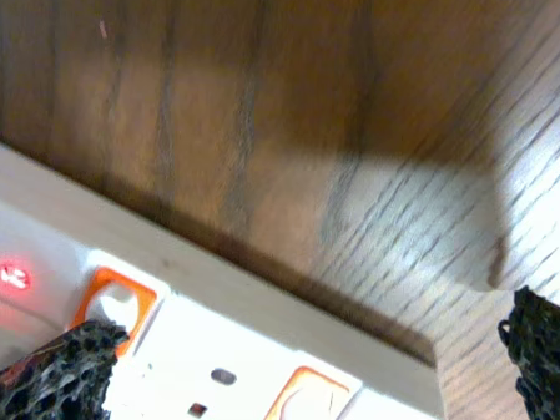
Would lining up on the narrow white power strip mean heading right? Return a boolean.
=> false
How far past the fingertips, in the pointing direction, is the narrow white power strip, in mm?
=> 6
